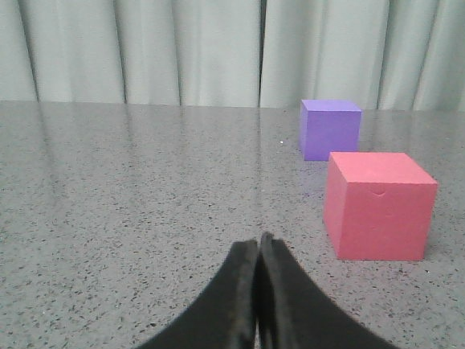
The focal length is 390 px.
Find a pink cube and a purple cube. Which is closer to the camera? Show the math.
Pink cube: at (381, 193), depth ≈ 26.0 cm
Purple cube: at (329, 122), depth ≈ 44.7 cm
Depths: 26.0 < 44.7
Closer to the camera: pink cube
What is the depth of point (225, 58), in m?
0.68
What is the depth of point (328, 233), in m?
0.31
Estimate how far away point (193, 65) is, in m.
0.69
